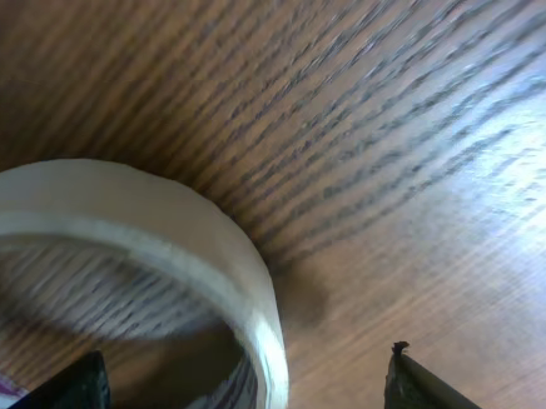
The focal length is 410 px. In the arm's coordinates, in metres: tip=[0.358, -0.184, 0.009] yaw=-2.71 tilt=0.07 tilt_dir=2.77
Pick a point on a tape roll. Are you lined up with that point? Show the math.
Tape roll: pixel (83, 200)
Spot straight below the gripper: (247, 372)
Error right in the picture ≈ -0.029 m
Error up in the picture ≈ 0.045 m
Picture right, in the arm's axes = (cos(yaw), sin(yaw)) = (cos(-2.71), sin(-2.71)) = (-0.908, -0.418)
Picture up, in the arm's axes = (-sin(yaw), cos(yaw)) = (0.418, -0.908)
Move = error right × picture right + error up × picture up = -0.029 × (-0.908, -0.418) + 0.045 × (0.418, -0.908) = (0.045, -0.029) m
Goal = tip + move = (0.358, -0.184) + (0.045, -0.029) = (0.403, -0.213) m
Length of the move = √(0.045² + (-0.029)²) = 0.054 m
Lined up (within 0.02 m)? 0.054 ≥ 0.02, so no
